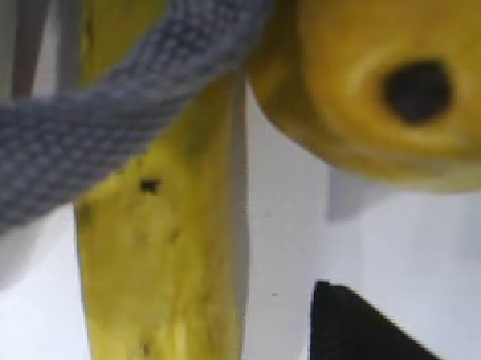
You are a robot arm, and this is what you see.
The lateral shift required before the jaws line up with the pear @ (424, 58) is 30 mm right.
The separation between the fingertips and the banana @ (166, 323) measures 5 mm.
